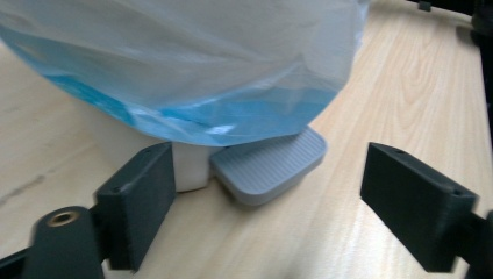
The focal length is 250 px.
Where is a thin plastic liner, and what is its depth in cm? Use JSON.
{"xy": [195, 50], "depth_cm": 9.5}
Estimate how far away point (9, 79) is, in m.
0.239
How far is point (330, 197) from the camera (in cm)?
16.9
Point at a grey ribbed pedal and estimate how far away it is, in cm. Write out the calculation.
Location: (261, 166)
Endpoints: (223, 181), (322, 156)
Apparent span = sqrt((322 - 223)**2 + (181 - 156)**2) = 102 px
Physical span ~ 6.3 cm
Depth = focal length * physical span / apparent span = 250 * 6.3 / 102 = 15.4 cm
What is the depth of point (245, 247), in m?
0.142
